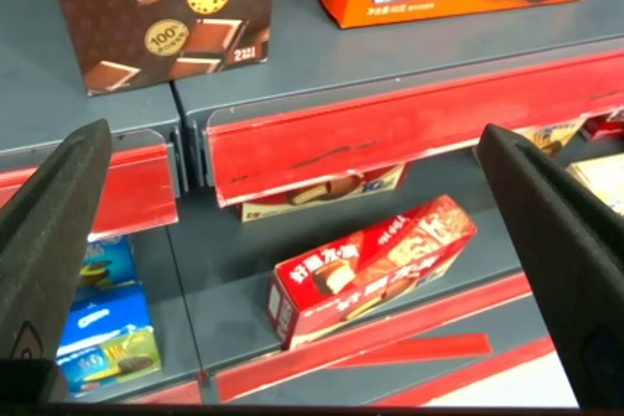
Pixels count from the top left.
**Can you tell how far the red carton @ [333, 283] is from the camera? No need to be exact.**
48 centimetres

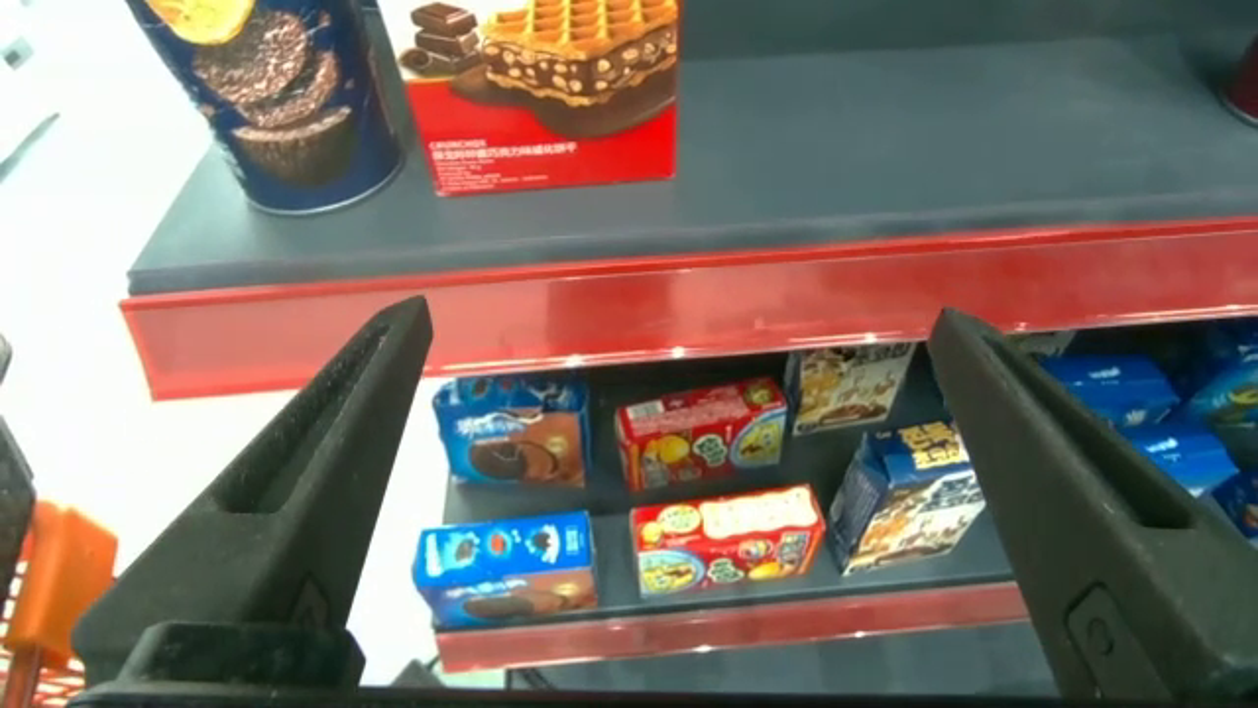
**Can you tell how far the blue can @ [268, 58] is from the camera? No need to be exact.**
20 centimetres

